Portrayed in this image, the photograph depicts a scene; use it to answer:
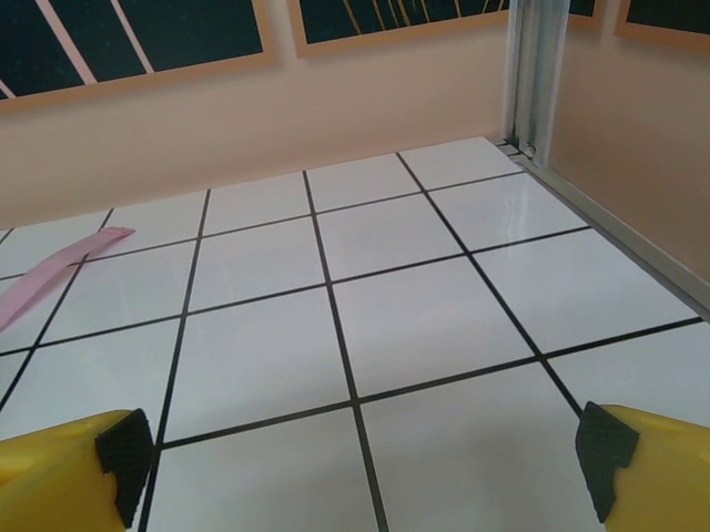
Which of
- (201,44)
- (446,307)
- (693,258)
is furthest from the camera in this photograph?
(201,44)

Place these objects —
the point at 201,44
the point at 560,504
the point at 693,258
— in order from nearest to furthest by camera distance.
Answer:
the point at 560,504 → the point at 693,258 → the point at 201,44

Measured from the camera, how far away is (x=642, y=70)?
340mm

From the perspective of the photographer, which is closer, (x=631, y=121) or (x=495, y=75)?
(x=631, y=121)

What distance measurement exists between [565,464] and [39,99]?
1.662 ft

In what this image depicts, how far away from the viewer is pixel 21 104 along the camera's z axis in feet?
1.333

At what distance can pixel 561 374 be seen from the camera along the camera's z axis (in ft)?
0.720

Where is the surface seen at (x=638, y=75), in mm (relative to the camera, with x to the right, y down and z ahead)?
(226, -155, 346)

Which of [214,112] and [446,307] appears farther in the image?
[214,112]

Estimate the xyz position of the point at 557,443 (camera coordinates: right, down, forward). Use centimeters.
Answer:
(8.9, 7.6, 19.1)

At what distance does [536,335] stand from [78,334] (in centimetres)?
29.2

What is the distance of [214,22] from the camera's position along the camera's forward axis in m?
0.400

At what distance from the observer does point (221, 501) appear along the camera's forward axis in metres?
0.190

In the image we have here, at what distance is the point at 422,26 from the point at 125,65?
0.287 m

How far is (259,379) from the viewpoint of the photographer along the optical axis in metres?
0.242

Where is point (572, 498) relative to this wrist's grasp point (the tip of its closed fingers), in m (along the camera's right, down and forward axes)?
(0.085, 0.056, 0.079)

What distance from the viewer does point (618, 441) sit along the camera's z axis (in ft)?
0.258

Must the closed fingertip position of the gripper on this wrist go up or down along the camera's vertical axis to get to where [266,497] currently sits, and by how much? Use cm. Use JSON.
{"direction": "down", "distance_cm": 6.4}

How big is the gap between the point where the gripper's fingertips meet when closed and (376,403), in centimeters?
13.1

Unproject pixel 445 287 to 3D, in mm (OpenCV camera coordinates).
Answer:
(59, 11, 284)

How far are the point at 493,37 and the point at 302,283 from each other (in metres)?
0.339

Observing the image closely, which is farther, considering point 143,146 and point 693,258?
point 143,146

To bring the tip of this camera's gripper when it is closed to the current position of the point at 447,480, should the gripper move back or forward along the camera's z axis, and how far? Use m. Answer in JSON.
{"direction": "forward", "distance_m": 0.092}

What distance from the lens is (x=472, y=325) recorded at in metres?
0.255

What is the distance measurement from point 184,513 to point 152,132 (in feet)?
1.224

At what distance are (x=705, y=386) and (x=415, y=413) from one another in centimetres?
13.6

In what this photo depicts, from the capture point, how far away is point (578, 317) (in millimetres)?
249
